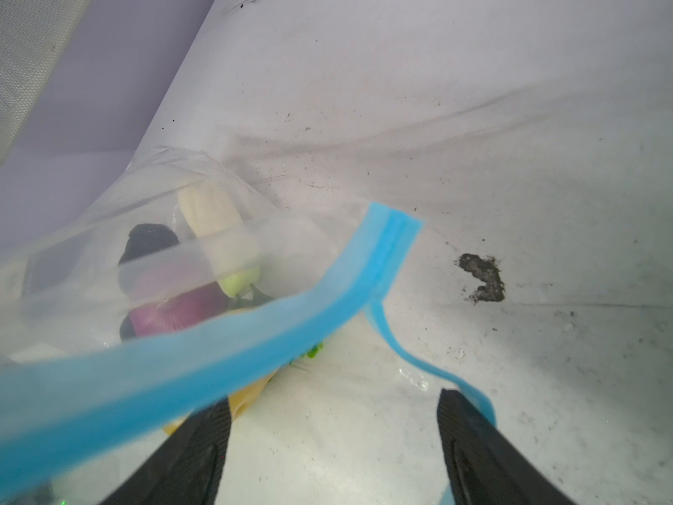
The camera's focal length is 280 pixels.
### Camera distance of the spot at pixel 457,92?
206 millimeters

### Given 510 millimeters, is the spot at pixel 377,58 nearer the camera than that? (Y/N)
Y

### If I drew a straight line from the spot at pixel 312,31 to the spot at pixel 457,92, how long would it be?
191 millimeters

